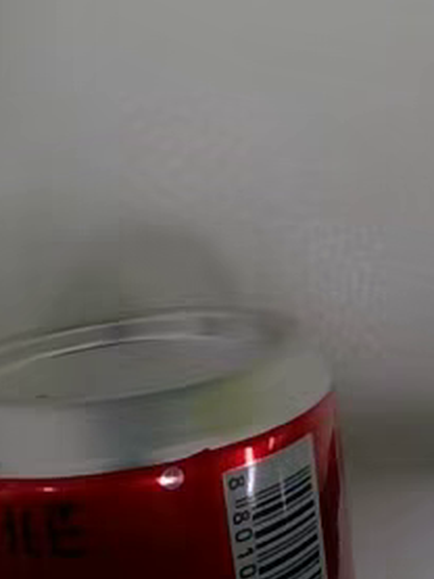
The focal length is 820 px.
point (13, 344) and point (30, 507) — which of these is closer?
point (30, 507)

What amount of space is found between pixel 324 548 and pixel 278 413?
1.8cm

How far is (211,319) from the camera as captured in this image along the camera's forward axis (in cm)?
12.9

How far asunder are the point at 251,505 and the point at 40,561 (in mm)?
22

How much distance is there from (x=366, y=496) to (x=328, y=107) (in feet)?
0.211

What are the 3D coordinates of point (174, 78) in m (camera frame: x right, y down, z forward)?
(-0.007, -0.033, 0.127)

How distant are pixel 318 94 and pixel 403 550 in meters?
0.077

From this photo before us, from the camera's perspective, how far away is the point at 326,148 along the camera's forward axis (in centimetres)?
13.2

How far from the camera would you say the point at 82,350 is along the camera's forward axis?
0.123 meters

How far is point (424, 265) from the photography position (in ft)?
0.450

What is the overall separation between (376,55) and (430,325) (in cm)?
4.6

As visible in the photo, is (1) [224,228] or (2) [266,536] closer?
(2) [266,536]

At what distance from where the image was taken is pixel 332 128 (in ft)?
0.434

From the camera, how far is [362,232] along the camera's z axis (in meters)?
0.135

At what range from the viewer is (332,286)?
134mm

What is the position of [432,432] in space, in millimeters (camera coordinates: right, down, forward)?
(36, 24, 139)

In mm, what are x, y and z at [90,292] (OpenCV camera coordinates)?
(-19, 0, 127)

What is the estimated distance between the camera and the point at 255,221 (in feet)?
0.430

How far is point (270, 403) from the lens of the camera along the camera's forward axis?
87 mm

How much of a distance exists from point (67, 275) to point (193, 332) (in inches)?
0.83

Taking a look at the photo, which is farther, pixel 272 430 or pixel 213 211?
pixel 213 211
